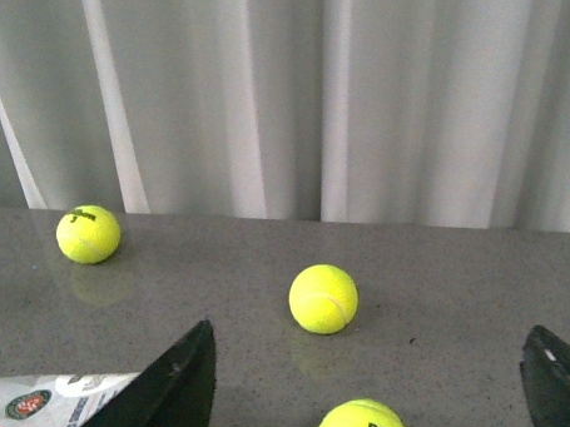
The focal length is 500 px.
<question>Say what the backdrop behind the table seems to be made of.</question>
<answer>It seems to be made of light grey or whitish fabric hanging in folds, like a curtain.</answer>
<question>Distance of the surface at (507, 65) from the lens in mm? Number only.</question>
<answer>558</answer>
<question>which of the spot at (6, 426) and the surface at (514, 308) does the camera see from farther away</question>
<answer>surface at (514, 308)</answer>
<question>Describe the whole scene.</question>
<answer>Three yellow-green tennis balls are spread out on a dark grey speckled surface in front of a pale curtain, with the nearest ball cut off by the bottom edge. A white printed item with a round emblem is partly visible at the lower left. Black gripper fingers come into view at the lower left and right.</answer>
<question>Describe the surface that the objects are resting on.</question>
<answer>They are resting on a flat, dark grey, speckled surface that looks slightly shiny.</answer>
